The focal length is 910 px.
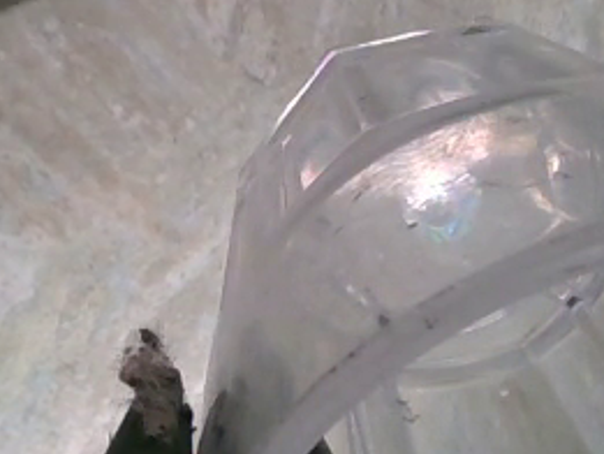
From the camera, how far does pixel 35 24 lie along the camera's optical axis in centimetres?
27.3

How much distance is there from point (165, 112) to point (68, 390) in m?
0.095

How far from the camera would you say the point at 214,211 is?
0.986 feet

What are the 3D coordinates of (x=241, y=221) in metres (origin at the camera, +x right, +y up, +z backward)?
(-0.020, 0.002, -0.297)

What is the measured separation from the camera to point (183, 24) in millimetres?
287

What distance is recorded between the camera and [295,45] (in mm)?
300

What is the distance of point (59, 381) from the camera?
295 millimetres

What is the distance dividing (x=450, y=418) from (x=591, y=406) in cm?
2.3

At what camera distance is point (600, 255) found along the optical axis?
0.072 m

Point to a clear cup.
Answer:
(577, 306)

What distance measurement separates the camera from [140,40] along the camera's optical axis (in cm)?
28.4

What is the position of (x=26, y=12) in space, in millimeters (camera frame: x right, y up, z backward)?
(-86, 66, -271)

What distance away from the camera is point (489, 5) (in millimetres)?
319

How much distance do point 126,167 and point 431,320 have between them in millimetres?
228
